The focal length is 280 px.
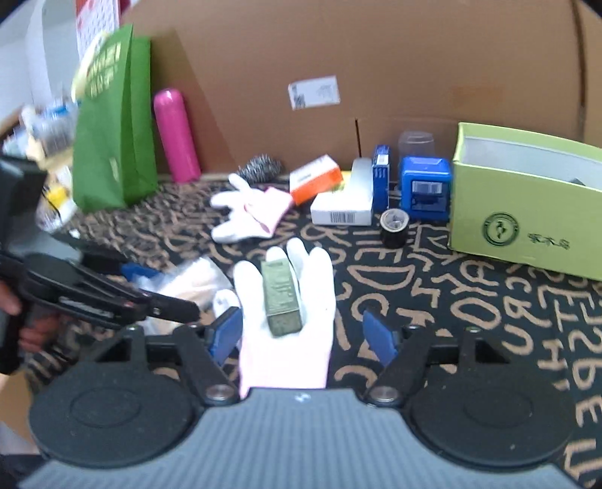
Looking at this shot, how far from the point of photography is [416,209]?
10.82 inches

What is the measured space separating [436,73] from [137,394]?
1.275 feet

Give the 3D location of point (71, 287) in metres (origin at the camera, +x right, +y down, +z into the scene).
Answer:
(-0.132, 0.024, 0.120)

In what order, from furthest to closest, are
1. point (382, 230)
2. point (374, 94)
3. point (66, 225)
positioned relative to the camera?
point (66, 225) > point (374, 94) > point (382, 230)

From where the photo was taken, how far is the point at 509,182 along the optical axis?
16.7 centimetres

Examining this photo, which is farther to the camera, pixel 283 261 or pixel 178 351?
pixel 283 261

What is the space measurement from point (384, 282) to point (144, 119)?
524 mm

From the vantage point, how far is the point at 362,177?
0.326 meters

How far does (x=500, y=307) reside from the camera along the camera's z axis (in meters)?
0.168

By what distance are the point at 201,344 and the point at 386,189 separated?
0.260 metres

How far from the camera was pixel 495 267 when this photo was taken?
0.666 feet

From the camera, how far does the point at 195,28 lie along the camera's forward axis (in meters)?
0.362

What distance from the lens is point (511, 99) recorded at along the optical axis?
0.784 feet

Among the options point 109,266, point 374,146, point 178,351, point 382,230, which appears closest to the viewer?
point 178,351

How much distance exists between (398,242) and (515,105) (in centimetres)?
24.6

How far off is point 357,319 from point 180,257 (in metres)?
0.210

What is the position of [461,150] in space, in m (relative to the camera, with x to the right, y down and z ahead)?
(0.142, -0.085, 0.212)

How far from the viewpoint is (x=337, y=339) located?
0.590 ft

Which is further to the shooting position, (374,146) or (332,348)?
(374,146)

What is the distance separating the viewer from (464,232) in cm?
21.4

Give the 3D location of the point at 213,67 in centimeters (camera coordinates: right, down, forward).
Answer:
(-15.4, -31.0, 40.1)

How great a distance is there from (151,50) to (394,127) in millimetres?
522

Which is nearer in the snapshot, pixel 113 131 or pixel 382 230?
pixel 382 230
